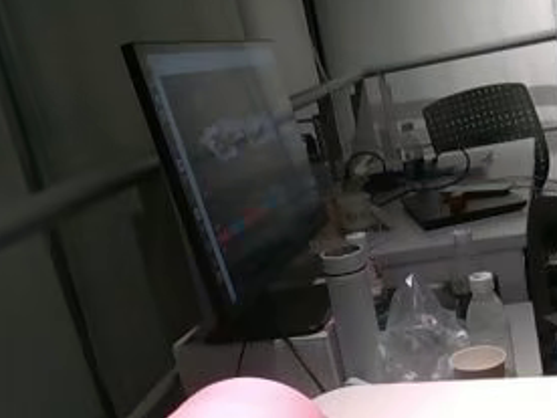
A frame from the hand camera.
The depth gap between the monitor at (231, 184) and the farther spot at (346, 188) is 0.94 m.
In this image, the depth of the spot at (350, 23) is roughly 3.22 m.
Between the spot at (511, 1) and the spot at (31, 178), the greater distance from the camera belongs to the spot at (511, 1).
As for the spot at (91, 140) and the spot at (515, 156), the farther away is the spot at (515, 156).
